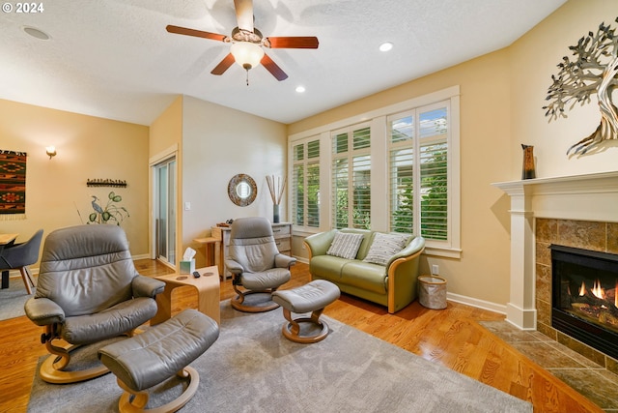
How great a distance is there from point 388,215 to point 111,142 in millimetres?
5786

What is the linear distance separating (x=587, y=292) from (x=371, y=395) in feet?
6.95

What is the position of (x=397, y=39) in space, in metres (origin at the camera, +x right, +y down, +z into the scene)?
(0.94, -1.79, 2.59)

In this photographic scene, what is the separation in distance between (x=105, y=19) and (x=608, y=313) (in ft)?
16.7

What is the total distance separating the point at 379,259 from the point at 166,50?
11.8 feet

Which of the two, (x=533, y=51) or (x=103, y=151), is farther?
(x=103, y=151)

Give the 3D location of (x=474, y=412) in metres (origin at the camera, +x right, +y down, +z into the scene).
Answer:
(1.03, 1.28, 1.51)

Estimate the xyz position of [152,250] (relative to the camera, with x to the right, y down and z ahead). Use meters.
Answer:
(-3.54, 0.98, 5.46)

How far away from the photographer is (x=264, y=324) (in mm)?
2578

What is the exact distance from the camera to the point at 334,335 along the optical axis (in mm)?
2373

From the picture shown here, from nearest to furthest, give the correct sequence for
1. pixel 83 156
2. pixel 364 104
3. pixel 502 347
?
pixel 502 347 < pixel 364 104 < pixel 83 156

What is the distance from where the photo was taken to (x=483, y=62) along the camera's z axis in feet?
9.52

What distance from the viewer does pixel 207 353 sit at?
2.07m

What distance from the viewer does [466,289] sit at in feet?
9.99

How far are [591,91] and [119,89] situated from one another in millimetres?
5580

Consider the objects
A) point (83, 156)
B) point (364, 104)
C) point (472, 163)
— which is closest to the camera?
point (472, 163)

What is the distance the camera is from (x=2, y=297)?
10.8ft

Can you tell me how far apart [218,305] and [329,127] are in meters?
3.54

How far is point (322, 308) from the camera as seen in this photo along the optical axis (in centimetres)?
234

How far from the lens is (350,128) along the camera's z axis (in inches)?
169

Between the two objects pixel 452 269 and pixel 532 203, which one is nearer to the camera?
pixel 532 203

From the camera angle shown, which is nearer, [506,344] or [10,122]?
[506,344]

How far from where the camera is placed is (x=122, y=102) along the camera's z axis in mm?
4207
